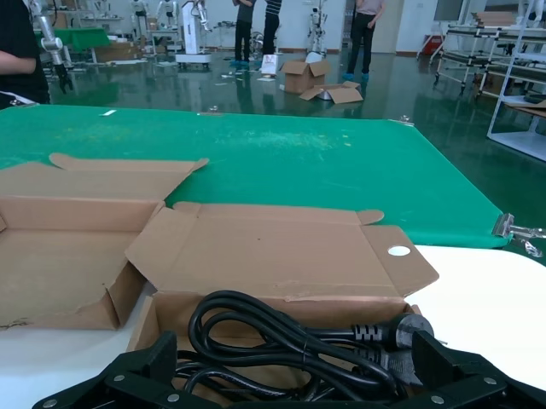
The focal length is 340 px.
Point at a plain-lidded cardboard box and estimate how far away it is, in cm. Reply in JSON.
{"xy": [304, 76], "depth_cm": 367.5}
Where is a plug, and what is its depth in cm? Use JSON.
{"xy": [395, 334], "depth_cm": 26.1}
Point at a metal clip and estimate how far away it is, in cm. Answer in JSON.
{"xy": [505, 227], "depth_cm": 46.8}
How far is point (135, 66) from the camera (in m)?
5.575
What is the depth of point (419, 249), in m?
0.456
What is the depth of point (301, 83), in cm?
373.8
